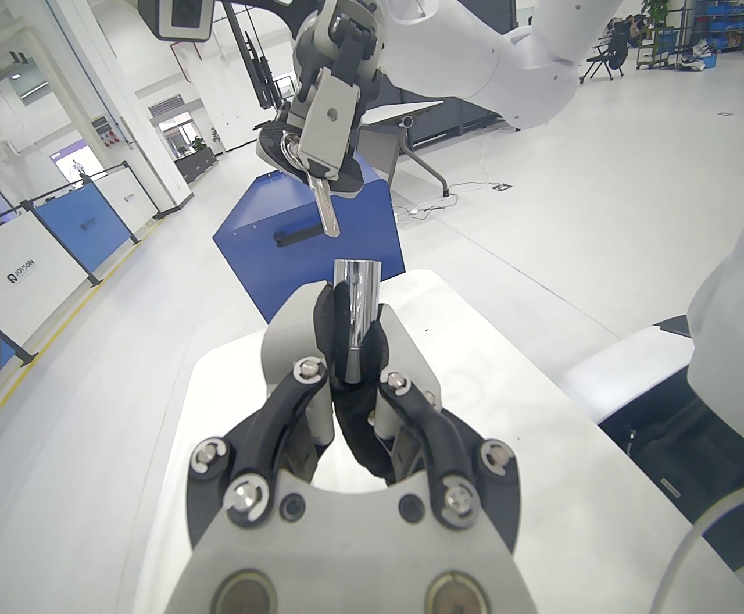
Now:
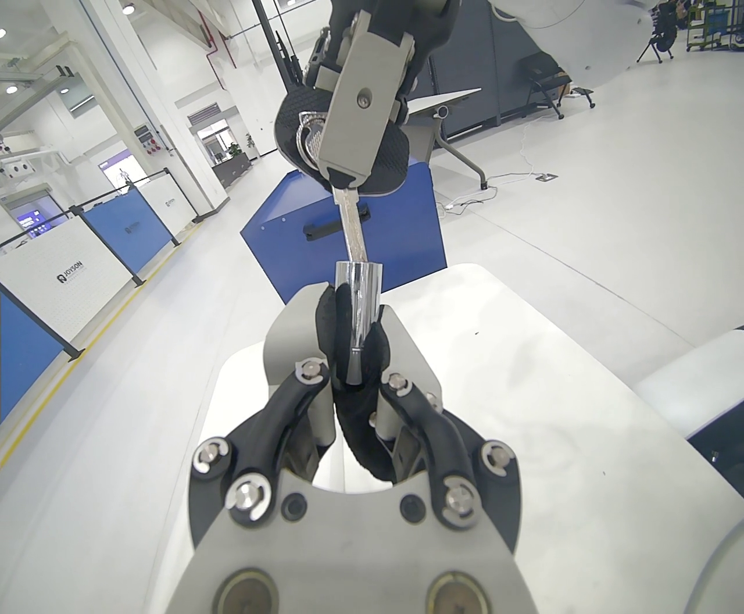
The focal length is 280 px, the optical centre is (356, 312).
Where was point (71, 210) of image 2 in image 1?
[22, 205]
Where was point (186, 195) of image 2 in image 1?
[146, 190]
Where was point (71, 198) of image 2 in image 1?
[20, 191]
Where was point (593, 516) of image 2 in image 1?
hidden
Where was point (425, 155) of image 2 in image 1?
[390, 162]
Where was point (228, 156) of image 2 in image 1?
[191, 150]
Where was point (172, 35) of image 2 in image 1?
[134, 23]
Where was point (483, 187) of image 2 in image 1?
[445, 194]
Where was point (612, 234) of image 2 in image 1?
[557, 241]
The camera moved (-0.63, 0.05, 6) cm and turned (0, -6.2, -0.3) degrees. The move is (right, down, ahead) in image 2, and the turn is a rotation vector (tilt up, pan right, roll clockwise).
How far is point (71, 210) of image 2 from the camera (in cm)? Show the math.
In image 1: (22, 205)
Lens distortion: too large to triangulate
Depth: about 316.8 cm
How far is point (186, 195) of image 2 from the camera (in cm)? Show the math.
In image 1: (146, 190)
Lens distortion: too large to triangulate
Depth: about 548.6 cm
